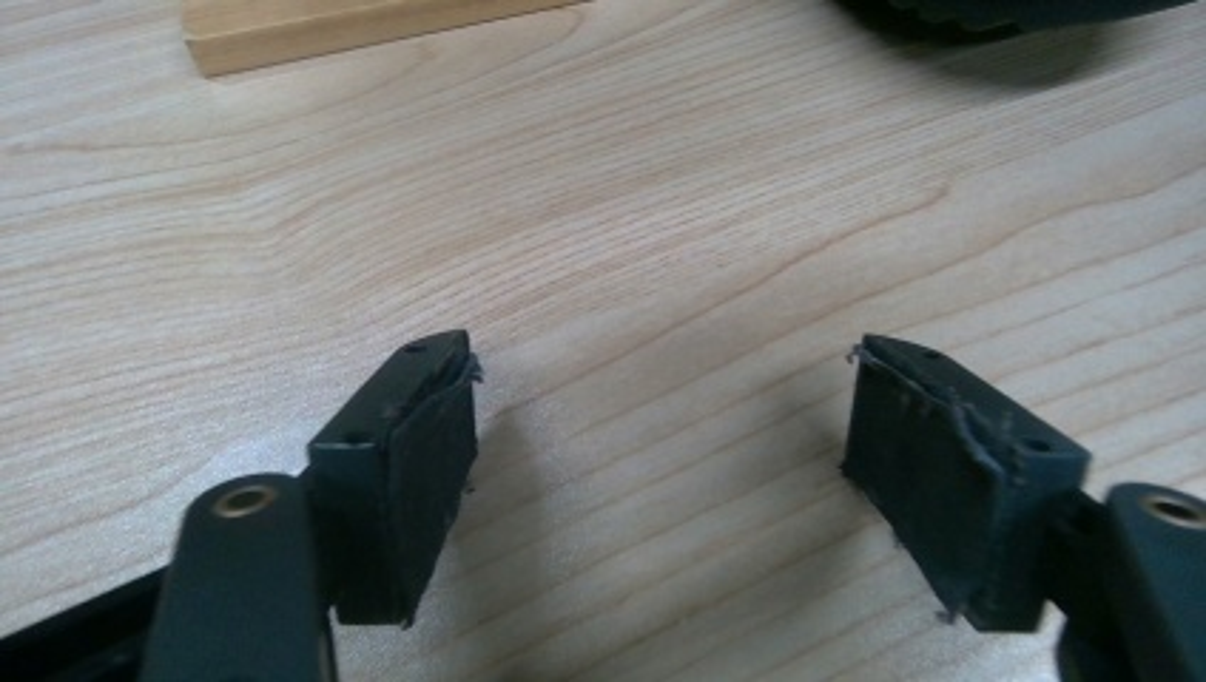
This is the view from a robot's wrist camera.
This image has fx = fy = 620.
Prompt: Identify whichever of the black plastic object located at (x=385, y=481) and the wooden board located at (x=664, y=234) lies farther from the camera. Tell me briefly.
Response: The wooden board lies farther out.

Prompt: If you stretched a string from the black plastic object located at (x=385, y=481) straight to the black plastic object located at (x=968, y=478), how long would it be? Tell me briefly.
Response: My estimate is 0.074 meters.

